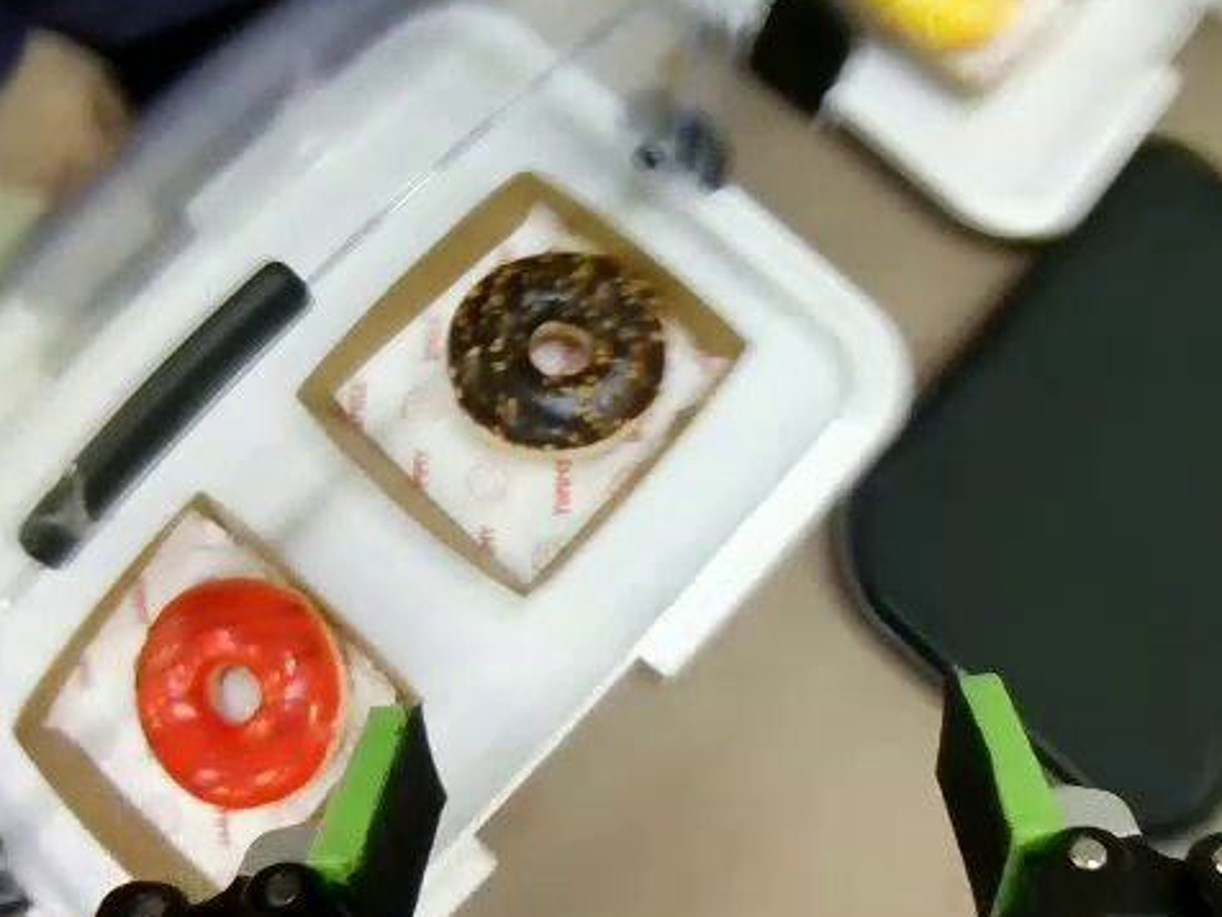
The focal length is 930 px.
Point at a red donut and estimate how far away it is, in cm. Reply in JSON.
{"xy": [234, 625], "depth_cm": 33.4}
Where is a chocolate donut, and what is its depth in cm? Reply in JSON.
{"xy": [581, 301], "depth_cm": 38.6}
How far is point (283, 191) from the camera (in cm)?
22.6
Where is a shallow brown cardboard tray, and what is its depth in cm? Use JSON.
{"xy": [501, 211], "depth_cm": 40.7}
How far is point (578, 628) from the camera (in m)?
0.379
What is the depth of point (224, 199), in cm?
22.8
